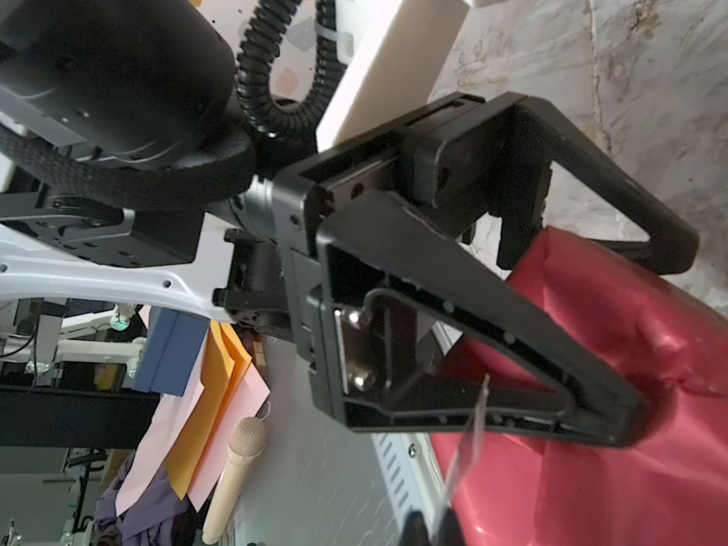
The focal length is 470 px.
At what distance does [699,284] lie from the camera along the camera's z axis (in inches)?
8.00

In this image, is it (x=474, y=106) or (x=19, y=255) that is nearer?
(x=474, y=106)

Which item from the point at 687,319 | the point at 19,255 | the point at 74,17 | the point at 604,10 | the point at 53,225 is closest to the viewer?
the point at 687,319

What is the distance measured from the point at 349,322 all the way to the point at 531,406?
4.8cm

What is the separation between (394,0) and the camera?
0.112 meters

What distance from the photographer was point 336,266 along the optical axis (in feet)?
0.362

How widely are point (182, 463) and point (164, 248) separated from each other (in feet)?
2.324

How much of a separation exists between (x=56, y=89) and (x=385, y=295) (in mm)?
107

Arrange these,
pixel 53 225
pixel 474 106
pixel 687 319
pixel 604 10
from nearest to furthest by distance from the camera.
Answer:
pixel 687 319, pixel 474 106, pixel 53 225, pixel 604 10

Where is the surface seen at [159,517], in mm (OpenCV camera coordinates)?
(-415, 479, 1061)

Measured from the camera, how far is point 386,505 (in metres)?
0.393

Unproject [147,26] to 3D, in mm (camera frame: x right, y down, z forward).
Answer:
(-60, -66, 143)

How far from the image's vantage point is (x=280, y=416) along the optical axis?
0.658 metres

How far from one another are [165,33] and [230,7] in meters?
0.497

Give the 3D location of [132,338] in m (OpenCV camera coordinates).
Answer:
(-0.590, 0.160, 1.332)

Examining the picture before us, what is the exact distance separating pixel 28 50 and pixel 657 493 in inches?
7.02

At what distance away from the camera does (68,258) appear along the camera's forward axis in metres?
0.350

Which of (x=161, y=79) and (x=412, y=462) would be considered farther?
(x=412, y=462)

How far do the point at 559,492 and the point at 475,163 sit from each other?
0.101 metres

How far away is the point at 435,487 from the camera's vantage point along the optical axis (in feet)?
1.124

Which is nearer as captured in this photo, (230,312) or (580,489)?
(580,489)

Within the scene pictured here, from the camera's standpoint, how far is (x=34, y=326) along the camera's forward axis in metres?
0.855

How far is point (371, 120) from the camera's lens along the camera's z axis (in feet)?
0.469
